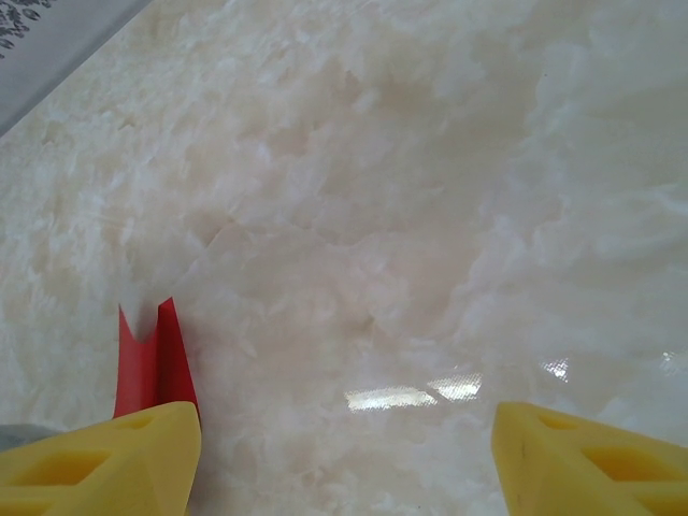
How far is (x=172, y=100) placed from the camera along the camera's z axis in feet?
1.165

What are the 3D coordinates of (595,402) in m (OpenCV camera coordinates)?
(0.103, 0.058, 0.173)

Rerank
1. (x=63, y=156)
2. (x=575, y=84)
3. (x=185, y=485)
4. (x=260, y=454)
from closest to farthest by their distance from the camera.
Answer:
(x=185, y=485) → (x=575, y=84) → (x=260, y=454) → (x=63, y=156)

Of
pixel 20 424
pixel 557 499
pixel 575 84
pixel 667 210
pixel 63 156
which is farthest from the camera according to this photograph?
pixel 63 156

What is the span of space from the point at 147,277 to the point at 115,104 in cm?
18.6

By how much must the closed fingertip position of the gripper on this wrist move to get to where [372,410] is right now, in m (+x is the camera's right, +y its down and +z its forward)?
(0.014, 0.042, 0.129)

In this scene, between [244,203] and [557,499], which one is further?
[244,203]

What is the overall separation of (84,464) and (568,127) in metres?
0.216

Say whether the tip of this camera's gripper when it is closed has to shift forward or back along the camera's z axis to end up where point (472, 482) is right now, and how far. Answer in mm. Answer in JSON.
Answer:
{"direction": "forward", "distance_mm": 99}

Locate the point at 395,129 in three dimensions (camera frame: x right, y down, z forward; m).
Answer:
(0.029, -0.076, 0.242)

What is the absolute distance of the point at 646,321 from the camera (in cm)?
16.8

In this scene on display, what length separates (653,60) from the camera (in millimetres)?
181

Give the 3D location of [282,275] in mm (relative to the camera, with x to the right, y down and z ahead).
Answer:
(-39, 8, 268)

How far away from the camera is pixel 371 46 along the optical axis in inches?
10.23

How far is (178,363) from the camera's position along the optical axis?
0.302 m

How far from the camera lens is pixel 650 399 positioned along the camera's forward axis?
16.3 cm

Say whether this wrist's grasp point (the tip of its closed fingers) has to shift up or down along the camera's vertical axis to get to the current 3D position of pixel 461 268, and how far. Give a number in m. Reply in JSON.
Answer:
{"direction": "up", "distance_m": 0.033}

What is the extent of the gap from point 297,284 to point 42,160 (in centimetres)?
39.3

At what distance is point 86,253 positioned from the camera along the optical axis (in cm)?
38.9

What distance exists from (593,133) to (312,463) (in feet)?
0.722

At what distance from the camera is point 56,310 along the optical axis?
0.403 m

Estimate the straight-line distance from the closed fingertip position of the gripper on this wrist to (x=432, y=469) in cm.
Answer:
13.3

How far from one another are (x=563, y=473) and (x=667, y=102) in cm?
18.1

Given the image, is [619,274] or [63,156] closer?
[619,274]

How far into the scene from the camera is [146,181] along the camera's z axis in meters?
0.356

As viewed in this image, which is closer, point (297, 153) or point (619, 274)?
point (619, 274)

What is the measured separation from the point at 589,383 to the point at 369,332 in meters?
0.106
